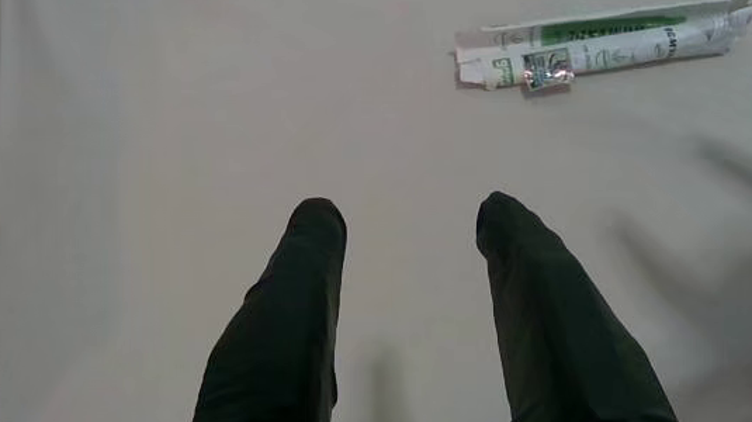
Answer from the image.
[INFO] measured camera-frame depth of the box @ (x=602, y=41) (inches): 11.0
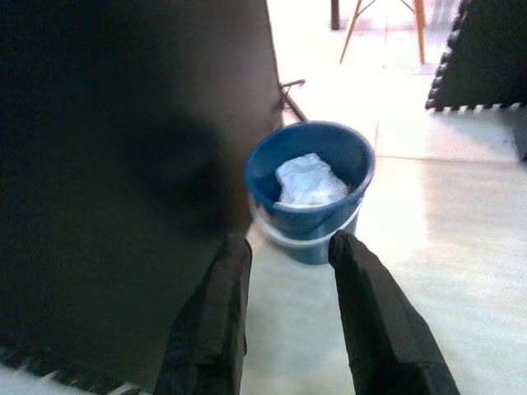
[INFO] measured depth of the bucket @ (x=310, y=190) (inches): 33.6
